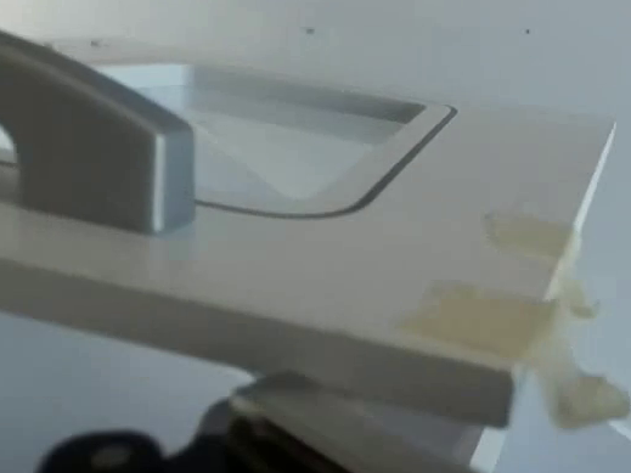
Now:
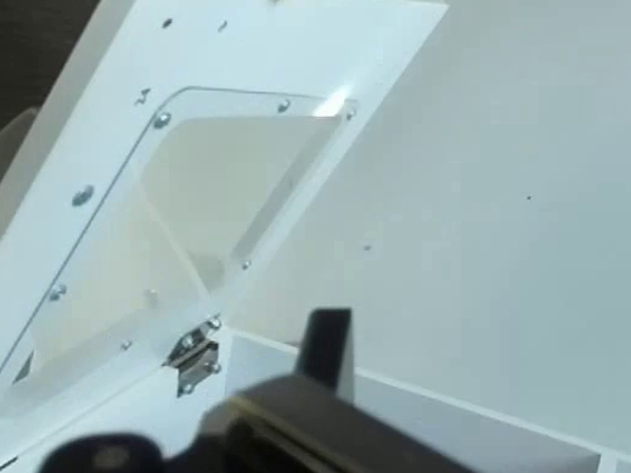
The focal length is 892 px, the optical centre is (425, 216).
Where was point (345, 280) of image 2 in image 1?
[264, 67]
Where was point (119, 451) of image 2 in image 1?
on the gripper
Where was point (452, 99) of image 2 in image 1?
out of view
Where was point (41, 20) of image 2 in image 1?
out of view
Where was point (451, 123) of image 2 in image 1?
out of view
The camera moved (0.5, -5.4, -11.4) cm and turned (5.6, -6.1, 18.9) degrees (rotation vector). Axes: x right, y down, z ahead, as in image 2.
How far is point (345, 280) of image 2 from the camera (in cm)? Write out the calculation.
In image 1: (264, 67)
Lens distortion: small
Without the rotation = (264, 67) rotated by (-5.6, 6.1, -18.9) degrees = (336, 199)
Shift in y = 199 − 280 = -81 px
Pixels from centre = 199 − 216 = -17 px
Depth = (focal length × move down − pixels from centre × move ahead) / shift = (892 × (-5.4) − (-17) × (-11.4)) / (-81) = (-4816.8 − 193.8) / (-81) = -5010.6 / (-81) = 61.9 cm
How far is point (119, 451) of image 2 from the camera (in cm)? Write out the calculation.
In image 1: it moves with the camera, so can't triangulate
Depth by eye ≈ 10.1 cm
